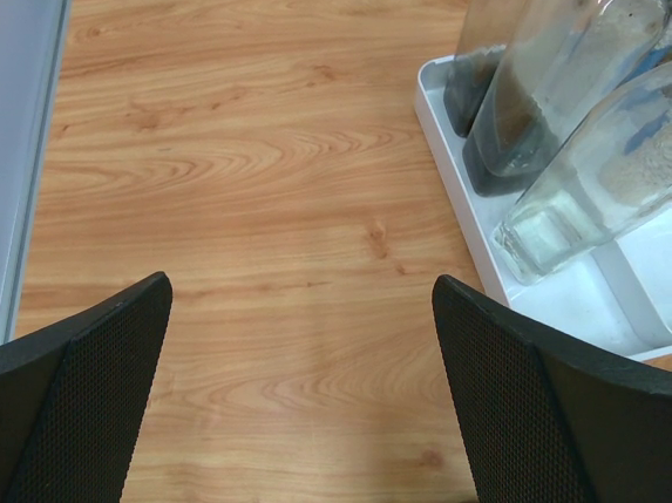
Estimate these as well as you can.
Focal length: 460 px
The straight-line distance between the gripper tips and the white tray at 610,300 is 30.9 cm.
